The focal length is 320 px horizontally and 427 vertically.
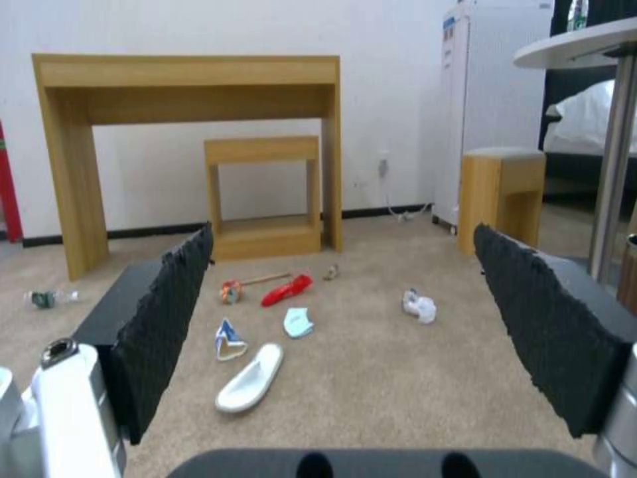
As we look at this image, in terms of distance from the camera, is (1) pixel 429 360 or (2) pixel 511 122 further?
(2) pixel 511 122

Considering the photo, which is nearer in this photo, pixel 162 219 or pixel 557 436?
pixel 557 436

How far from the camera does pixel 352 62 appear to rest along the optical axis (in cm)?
222.4

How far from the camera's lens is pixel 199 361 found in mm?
967

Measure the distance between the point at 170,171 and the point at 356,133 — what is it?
1310 mm

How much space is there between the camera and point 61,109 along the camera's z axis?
146.8 cm

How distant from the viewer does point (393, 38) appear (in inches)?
88.39

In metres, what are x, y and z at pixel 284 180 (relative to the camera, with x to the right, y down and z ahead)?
(-0.237, -0.313, 2.256)

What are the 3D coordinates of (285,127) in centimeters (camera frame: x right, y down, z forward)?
(-23.0, -58.6, 222.5)

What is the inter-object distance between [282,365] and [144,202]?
65.14 inches

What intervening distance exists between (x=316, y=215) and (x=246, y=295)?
0.570 m

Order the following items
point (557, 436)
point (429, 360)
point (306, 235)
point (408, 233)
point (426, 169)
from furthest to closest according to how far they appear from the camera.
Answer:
point (426, 169), point (408, 233), point (306, 235), point (429, 360), point (557, 436)

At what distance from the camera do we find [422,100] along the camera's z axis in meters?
2.357

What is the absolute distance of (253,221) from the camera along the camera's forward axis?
6.443 ft

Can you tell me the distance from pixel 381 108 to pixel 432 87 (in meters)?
0.416

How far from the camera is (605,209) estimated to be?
4.152ft

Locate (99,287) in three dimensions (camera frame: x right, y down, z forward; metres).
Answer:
(-1.014, 0.171, 1.458)

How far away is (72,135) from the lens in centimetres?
155.2

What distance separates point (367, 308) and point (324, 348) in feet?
0.907

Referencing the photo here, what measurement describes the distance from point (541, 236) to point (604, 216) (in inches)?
27.83

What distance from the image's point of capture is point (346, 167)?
2.346 meters

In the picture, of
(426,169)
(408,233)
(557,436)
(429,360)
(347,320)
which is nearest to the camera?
(557,436)

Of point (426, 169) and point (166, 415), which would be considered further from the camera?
point (426, 169)
